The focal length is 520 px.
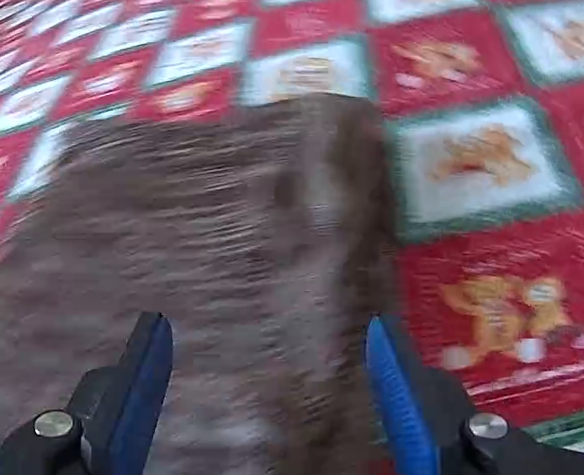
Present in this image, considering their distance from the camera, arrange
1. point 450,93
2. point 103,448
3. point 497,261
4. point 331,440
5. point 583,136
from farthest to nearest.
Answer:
point 450,93 → point 583,136 → point 497,261 → point 331,440 → point 103,448

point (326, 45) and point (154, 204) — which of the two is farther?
point (326, 45)

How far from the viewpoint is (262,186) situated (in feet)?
0.81

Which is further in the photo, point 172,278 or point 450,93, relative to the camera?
point 450,93

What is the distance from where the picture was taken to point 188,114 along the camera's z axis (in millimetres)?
349

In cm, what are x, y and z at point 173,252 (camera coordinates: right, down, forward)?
(-5.3, 0.7, 23.1)

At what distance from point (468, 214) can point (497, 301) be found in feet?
0.17

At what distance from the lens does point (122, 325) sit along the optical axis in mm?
208

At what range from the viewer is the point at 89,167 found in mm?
265

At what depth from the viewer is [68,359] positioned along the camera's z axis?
0.20 meters

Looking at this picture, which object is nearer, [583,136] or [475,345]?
[475,345]

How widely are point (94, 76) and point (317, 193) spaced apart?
0.32m

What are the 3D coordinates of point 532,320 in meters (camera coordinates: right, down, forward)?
(0.092, 0.033, 0.183)

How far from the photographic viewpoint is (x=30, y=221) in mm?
248

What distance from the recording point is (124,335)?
0.675 feet

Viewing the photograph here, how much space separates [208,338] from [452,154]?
0.504 ft

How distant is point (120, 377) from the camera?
0.09 metres

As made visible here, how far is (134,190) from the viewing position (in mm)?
251

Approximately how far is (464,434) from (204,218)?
18.1cm

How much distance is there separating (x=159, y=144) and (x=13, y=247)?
0.10 meters

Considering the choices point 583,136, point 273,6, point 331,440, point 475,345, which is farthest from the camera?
point 273,6

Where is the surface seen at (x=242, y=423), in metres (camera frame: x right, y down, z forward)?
(-0.017, 0.066, 0.175)

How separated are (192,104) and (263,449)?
0.851 ft
